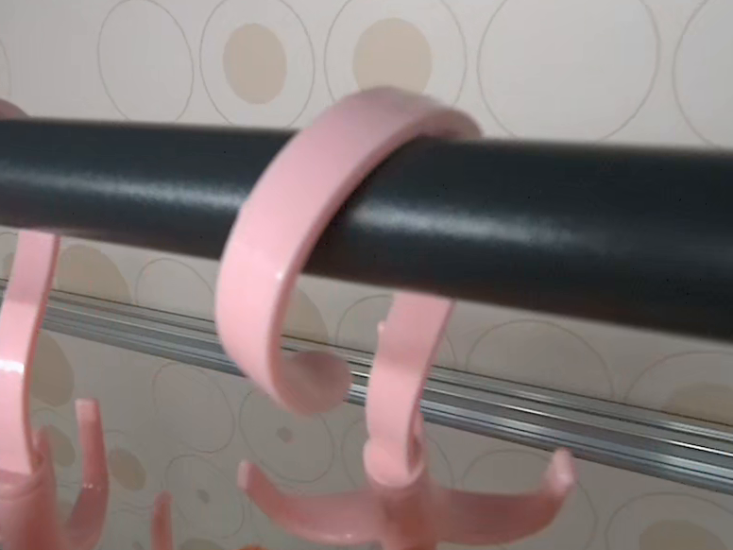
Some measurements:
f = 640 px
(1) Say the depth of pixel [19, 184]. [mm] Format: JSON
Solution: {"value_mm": 93}
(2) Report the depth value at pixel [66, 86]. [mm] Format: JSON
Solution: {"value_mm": 553}
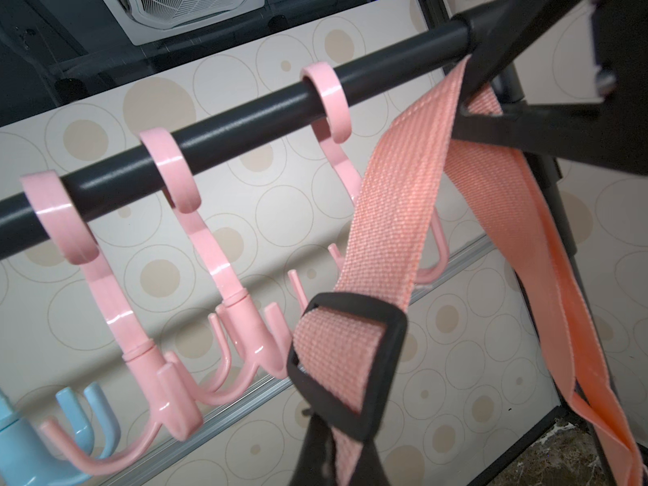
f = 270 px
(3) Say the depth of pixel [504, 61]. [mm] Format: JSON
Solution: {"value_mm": 92}
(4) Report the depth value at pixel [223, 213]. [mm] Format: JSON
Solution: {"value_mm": 473}
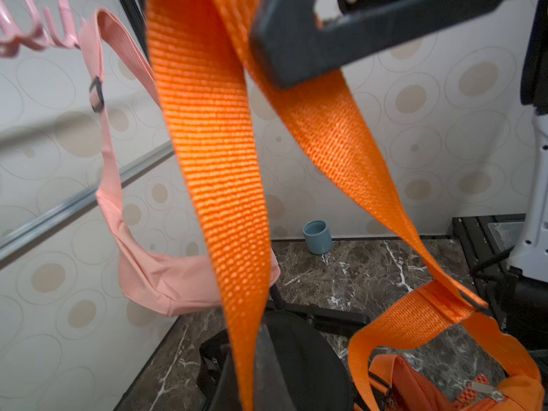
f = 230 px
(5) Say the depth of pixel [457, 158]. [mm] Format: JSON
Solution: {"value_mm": 595}
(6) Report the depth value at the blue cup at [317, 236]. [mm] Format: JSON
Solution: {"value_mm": 677}
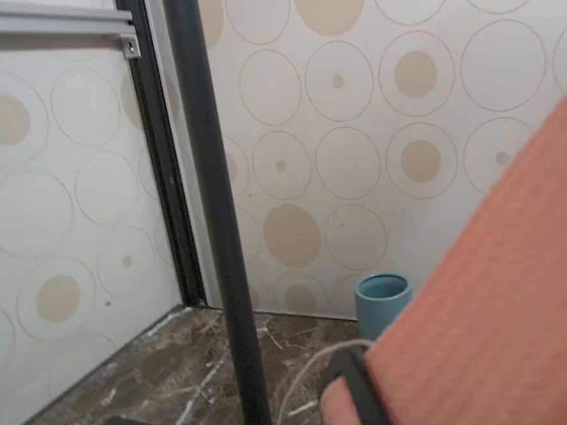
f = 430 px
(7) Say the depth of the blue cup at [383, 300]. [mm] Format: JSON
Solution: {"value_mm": 525}
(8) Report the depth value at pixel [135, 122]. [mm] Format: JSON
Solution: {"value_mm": 754}
